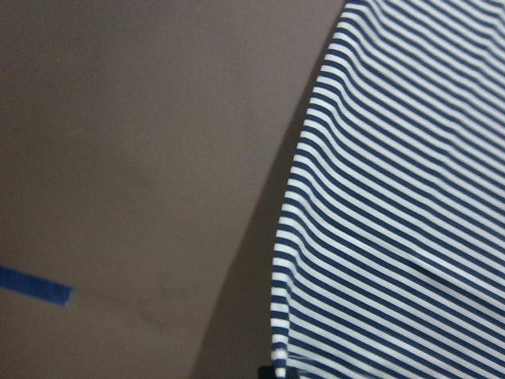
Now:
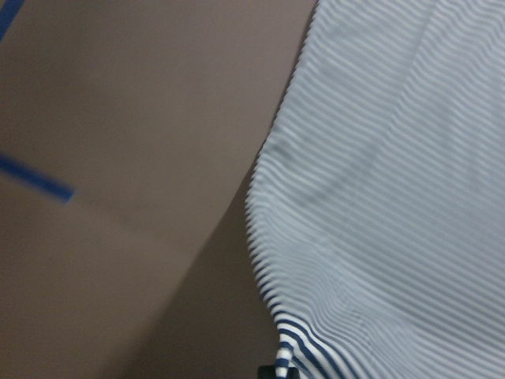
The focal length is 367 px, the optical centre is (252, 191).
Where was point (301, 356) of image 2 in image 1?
out of view
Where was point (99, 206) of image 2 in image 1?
[108, 306]
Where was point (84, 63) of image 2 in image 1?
[63, 110]
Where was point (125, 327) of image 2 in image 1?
out of view
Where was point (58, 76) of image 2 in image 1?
[31, 133]
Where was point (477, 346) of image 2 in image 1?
out of view
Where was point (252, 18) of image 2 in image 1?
[286, 15]
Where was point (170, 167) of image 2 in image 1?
[199, 238]
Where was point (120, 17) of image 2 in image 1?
[105, 39]
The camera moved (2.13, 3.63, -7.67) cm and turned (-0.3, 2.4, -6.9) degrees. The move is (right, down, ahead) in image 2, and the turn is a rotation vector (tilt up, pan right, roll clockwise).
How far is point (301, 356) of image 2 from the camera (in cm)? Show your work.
Match in image 1: out of view, so can't triangulate
Depth by eye ≈ 20.7 cm
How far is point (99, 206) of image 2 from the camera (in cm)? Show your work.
Match in image 1: (108, 306)
Lens distortion: small
Without the rotation = (108, 306) rotated by (0.3, -2.4, 6.9) degrees = (77, 287)
Disparity in y = 287 - 206 = 81 px
Pixels from centre = 287 - 191 = 96 px
Depth = (focal length · move down - pixels from centre · move ahead) / disparity = (367 · 3.63 - 96 · (-7.67)) / 81 = (1332.21 - (-736.32)) / 81 = 2068.53 / 81 = 25.5 cm
